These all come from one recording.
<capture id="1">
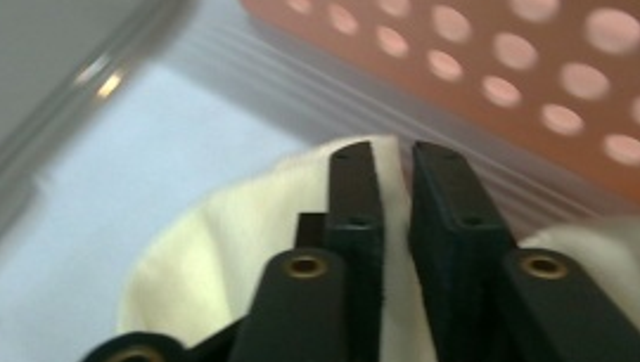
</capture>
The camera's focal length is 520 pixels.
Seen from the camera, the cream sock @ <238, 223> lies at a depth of 4.1 inches.
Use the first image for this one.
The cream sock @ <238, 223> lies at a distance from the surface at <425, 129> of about 2.5 inches.
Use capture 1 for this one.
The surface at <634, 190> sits 4.6 inches from the camera.
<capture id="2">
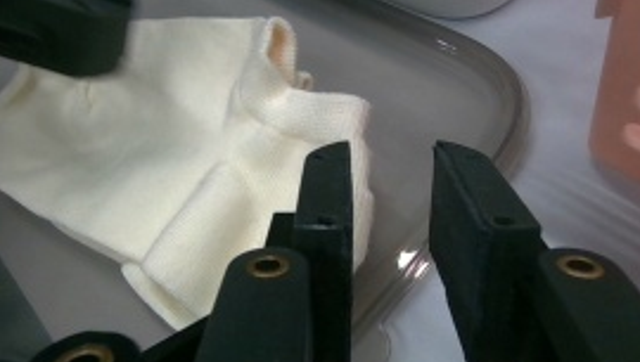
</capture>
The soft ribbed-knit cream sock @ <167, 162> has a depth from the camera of 6.5 inches.
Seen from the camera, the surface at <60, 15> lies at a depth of 5.1 inches.
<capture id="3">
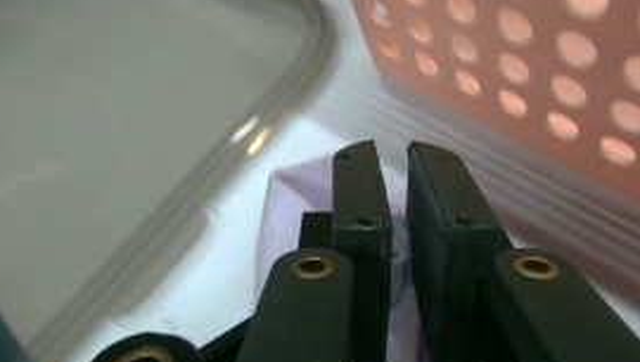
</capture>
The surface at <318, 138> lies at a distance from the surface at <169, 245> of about 2.4 inches.
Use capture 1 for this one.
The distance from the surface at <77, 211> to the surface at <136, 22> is 2.5 inches.
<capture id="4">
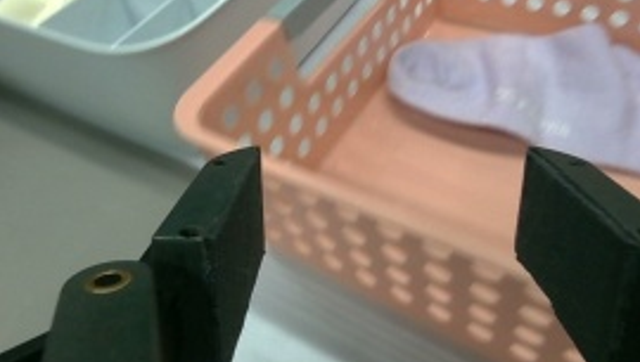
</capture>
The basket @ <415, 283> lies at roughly 6.7 inches from the camera.
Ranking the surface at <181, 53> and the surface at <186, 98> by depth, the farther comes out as the surface at <181, 53>.
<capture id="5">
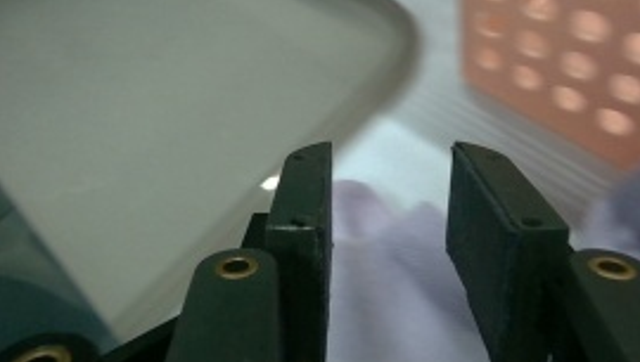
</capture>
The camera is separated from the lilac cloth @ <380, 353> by 5.8 inches.
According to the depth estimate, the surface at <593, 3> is 4.8 inches from the camera.
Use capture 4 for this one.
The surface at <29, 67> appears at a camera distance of 11.3 inches.
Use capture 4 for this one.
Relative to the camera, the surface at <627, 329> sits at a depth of 2.8 inches.
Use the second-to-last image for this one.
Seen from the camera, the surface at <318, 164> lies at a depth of 10.1 inches.
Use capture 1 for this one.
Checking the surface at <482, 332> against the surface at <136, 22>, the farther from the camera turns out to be the surface at <136, 22>.
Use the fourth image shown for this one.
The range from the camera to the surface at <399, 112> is 10.8 inches.
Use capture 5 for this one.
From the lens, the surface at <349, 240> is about 6.5 inches away.
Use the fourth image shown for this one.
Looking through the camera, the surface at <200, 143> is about 6.7 inches away.
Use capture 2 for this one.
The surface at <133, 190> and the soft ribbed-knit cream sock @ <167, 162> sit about 0.5 inches from each other.
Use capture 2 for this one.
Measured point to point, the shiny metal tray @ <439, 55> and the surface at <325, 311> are 5.2 inches apart.
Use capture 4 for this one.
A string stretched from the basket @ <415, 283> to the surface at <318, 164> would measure 4.0 inches.
